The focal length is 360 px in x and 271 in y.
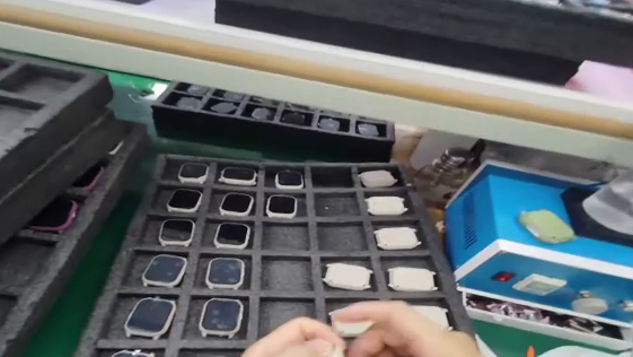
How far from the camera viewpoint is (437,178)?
1.857 ft

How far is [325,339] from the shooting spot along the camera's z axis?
0.711 feet

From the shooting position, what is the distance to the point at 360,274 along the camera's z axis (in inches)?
15.29

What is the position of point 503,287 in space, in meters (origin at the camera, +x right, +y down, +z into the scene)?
(0.223, 0.170, 0.416)

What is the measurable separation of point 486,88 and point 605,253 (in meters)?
0.236

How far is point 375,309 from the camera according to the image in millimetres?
213

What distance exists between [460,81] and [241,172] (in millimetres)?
306

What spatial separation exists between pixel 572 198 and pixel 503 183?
76 millimetres

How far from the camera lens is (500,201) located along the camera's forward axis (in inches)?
15.85

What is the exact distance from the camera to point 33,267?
29.8 centimetres

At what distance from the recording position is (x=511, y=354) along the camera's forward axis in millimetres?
368

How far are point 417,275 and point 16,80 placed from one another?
485mm

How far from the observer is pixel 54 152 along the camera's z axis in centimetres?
33.7

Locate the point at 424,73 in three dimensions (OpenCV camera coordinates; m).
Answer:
(0.090, -0.111, 0.351)

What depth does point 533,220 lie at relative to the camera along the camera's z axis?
0.363m

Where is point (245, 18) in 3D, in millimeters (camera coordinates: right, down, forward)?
(-69, -193, 404)
